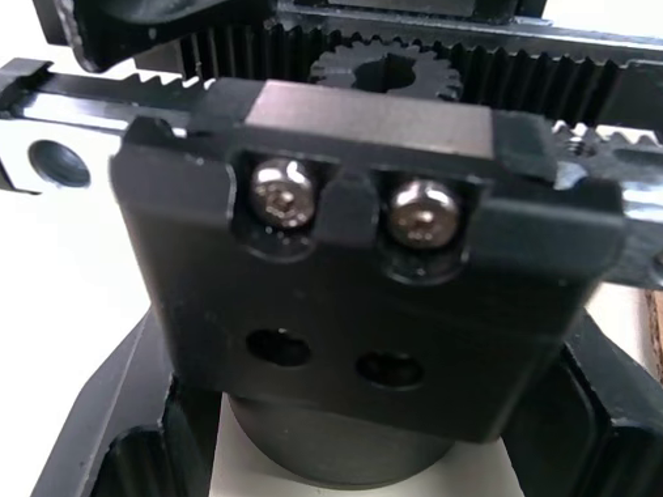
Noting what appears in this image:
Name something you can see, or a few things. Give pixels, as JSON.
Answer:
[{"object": "black rack-and-gear mechanism", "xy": [361, 257]}]

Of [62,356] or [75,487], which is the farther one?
[62,356]

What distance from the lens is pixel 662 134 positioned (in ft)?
0.212

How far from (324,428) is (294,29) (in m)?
0.051

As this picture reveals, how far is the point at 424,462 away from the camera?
81 millimetres

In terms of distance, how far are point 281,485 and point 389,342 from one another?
0.049m

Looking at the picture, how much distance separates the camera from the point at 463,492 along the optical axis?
84mm

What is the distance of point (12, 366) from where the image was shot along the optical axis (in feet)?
0.305

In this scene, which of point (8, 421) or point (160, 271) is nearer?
point (160, 271)

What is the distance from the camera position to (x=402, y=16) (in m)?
0.063

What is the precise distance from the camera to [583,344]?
6.6 cm

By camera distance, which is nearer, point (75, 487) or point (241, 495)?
point (75, 487)

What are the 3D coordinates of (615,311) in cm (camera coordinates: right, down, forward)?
(6.1, 1.4, 11.3)

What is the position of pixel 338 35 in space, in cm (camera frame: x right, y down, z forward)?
(0.1, -2.6, 6.3)

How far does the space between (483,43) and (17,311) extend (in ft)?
0.323

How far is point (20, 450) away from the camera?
0.272 feet

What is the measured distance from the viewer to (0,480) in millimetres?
80
